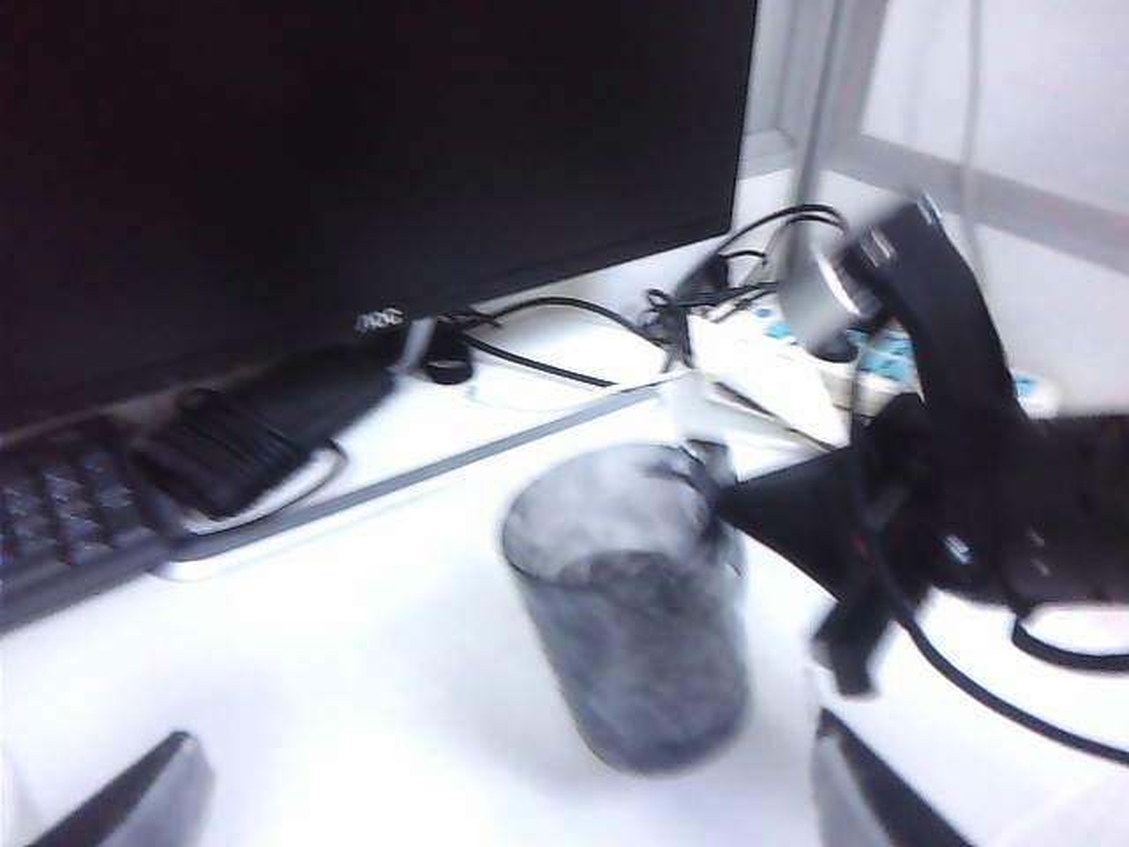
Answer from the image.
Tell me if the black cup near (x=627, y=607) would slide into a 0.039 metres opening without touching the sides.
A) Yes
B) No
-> B) No
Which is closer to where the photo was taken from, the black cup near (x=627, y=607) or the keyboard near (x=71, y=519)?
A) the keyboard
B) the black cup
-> B) the black cup
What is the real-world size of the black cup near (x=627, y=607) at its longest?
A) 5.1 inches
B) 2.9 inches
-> A) 5.1 inches
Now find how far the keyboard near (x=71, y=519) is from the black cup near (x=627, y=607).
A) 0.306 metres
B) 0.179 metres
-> A) 0.306 metres
